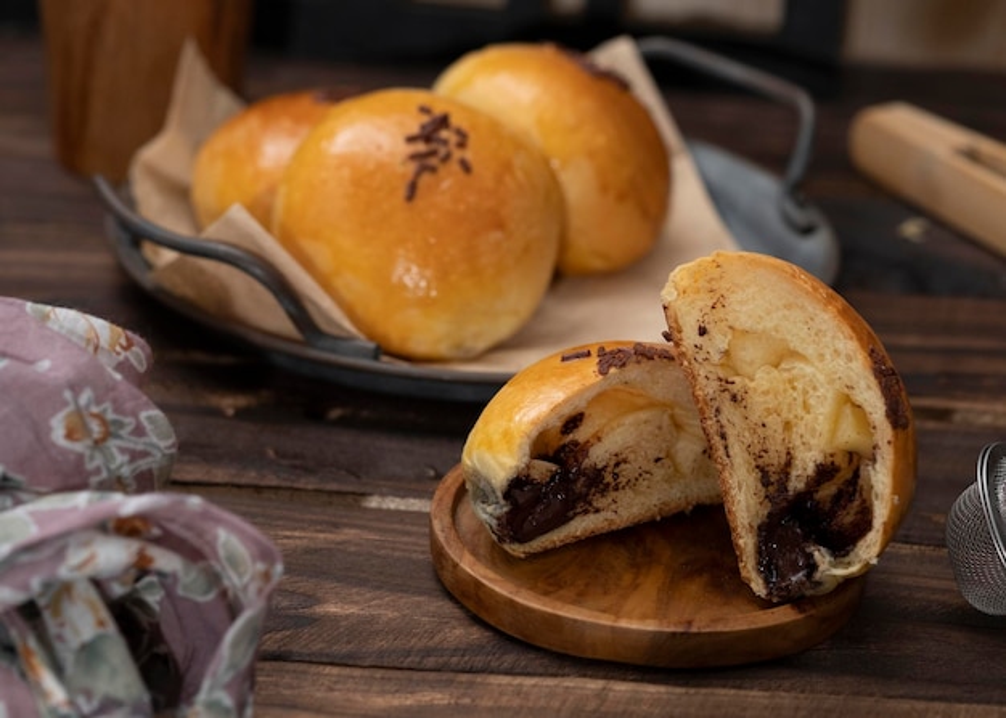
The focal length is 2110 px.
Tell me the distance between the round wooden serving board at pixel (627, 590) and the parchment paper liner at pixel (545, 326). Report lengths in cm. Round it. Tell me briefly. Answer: I'd say 19 centimeters.
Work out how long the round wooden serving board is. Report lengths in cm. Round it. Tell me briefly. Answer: About 11 centimeters, I think.
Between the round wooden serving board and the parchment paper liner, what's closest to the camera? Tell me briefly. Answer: Closer: the round wooden serving board
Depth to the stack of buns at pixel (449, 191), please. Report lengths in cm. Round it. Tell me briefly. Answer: About 72 centimeters.
